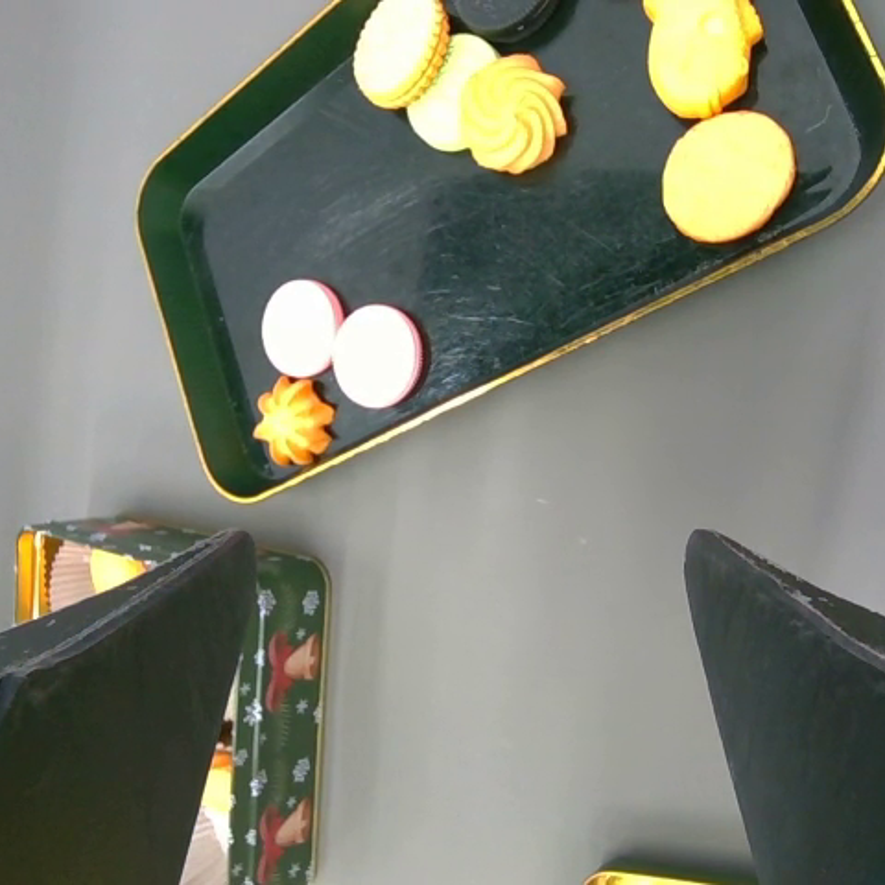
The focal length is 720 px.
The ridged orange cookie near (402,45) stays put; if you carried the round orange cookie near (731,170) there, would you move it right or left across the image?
left
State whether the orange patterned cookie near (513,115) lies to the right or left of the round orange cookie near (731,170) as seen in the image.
left
